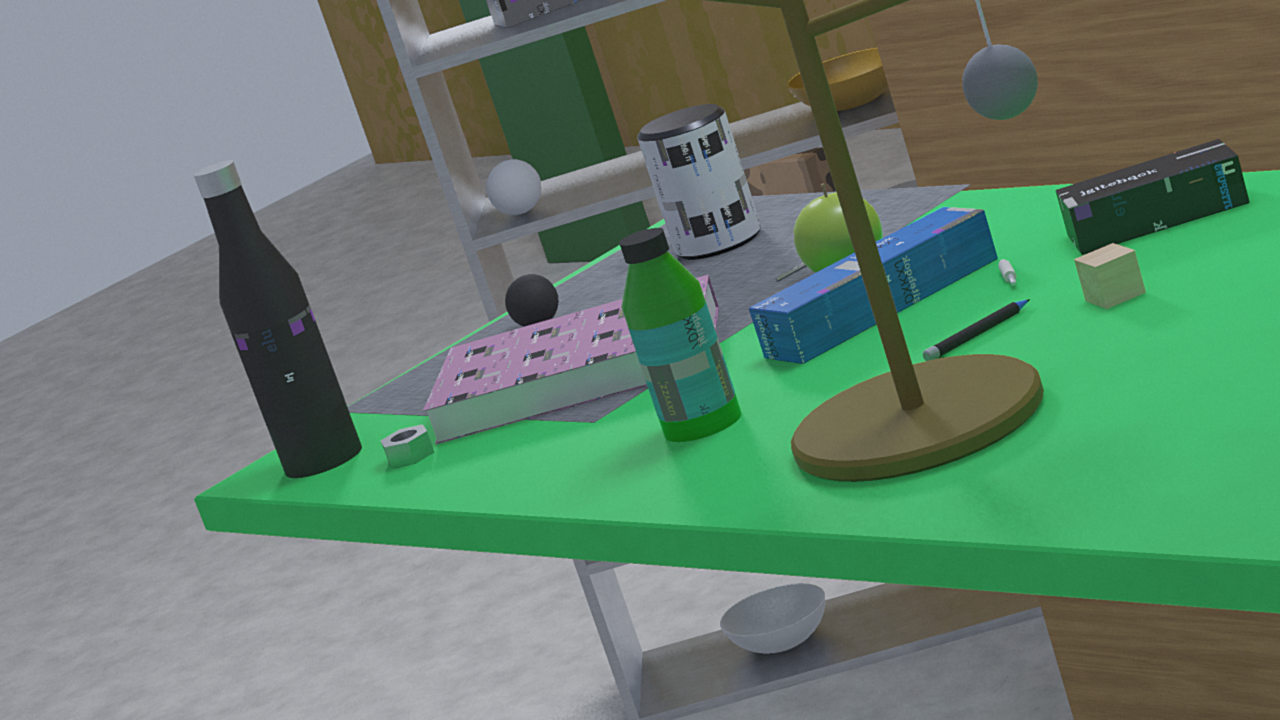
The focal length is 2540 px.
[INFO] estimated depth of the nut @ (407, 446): 1.79 m
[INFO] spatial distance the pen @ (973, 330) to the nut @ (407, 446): 0.41 m
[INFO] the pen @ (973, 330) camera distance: 1.67 m
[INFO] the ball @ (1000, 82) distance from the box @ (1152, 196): 0.36 m
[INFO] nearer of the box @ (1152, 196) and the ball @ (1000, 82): the ball
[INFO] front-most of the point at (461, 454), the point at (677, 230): the point at (461, 454)
